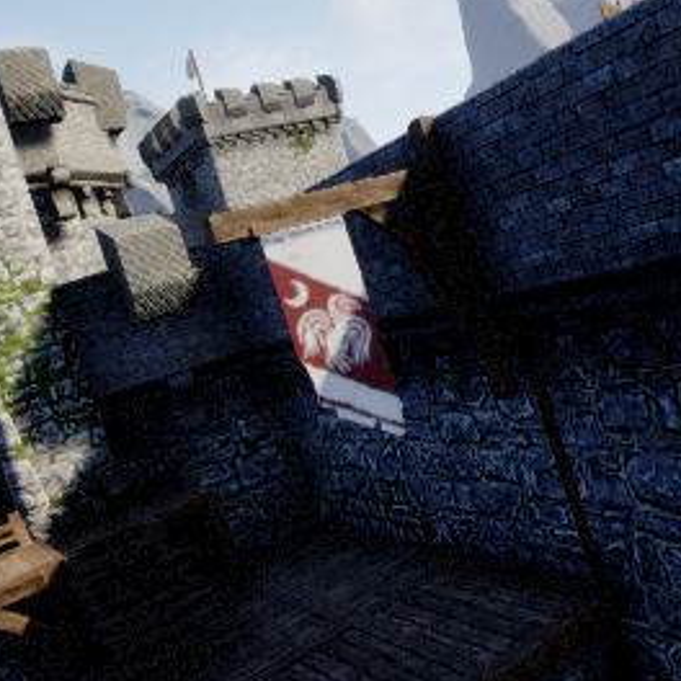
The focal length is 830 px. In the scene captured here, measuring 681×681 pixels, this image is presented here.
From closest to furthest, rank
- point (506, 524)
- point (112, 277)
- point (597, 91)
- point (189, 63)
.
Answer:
point (597, 91), point (506, 524), point (112, 277), point (189, 63)

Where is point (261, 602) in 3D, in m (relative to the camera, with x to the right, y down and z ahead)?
(-1.30, 4.81, 16.27)

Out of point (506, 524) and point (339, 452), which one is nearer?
point (506, 524)

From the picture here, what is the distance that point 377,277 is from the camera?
13.5 meters

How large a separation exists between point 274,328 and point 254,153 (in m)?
40.5

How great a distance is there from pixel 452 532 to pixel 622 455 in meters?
5.14

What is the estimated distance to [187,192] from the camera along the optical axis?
60.8 m

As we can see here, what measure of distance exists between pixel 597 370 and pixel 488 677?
4026mm

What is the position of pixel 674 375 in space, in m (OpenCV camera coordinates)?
(3.99, 0.42, 9.34)

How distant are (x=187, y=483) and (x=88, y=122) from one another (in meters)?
11.9

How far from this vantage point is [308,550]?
18376 millimetres

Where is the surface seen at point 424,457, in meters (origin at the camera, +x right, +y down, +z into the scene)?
(1.62, 2.09, 15.08)

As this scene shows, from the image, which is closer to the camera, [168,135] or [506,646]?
[506,646]

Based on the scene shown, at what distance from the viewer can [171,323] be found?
1883cm

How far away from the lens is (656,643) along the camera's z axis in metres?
11.2

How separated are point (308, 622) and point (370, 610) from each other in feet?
3.86

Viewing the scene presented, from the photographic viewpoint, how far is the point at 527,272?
10.3 metres

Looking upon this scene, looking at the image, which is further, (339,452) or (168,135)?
(168,135)

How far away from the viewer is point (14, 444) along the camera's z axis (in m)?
18.4

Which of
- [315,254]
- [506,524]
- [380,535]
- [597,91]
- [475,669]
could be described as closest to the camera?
[597,91]

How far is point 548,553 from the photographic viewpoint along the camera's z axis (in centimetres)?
1267

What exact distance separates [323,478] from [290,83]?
1694 inches

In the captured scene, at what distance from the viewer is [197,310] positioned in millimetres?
19090
